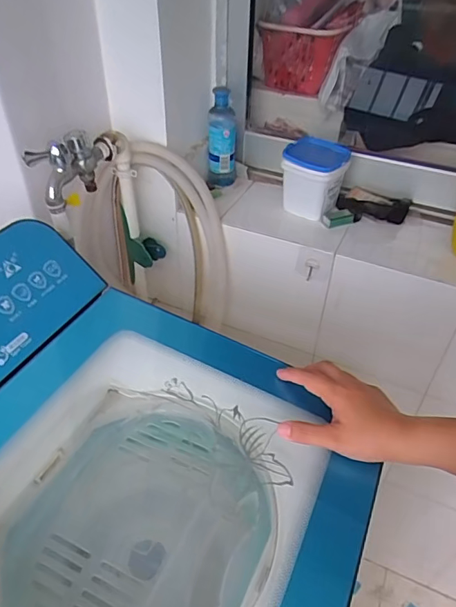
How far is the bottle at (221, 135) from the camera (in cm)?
82.2
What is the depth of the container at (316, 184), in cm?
78.0
